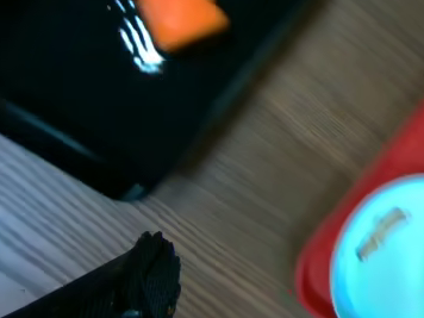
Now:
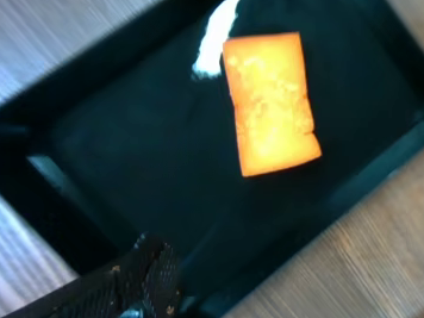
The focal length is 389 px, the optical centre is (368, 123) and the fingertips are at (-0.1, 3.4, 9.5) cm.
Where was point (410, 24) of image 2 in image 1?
out of view
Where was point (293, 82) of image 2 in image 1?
out of view
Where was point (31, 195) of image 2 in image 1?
out of view
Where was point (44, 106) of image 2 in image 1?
out of view
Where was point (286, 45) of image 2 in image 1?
out of view
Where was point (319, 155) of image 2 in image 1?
[228, 23]
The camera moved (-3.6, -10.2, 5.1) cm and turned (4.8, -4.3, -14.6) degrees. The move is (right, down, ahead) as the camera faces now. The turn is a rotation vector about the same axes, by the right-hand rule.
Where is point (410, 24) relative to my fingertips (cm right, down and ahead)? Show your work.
Match in image 1: out of view, so can't triangulate
Depth: about 31.5 cm
Right of the camera = (x - centre x) * depth / focal length = (410 - 368) * 31.5 / 389 = 3.4 cm
Down from the camera = (y - centre y) * depth / focal length = (24 - 123) * 31.5 / 389 = -8.0 cm
From the fingertips = (right, down, depth) - fingertips = (3.4, -8.0, 31.5) - (-0.1, 3.4, 9.5) = (3.5, -11.4, 22.0) cm
Between the fingers? no
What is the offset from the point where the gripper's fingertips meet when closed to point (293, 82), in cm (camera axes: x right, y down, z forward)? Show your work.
Match in image 1: out of view, so can't triangulate
Depth: about 26.5 cm
Right of the camera = (x - centre x) * depth / focal length = (293 - 368) * 26.5 / 389 = -5.1 cm
Down from the camera = (y - centre y) * depth / focal length = (82 - 123) * 26.5 / 389 = -2.8 cm
From the fingertips = (right, down, depth) - fingertips = (-5.1, -2.8, 26.5) - (-0.1, 3.4, 9.5) = (-5.0, -6.2, 17.0) cm
Between the fingers? no
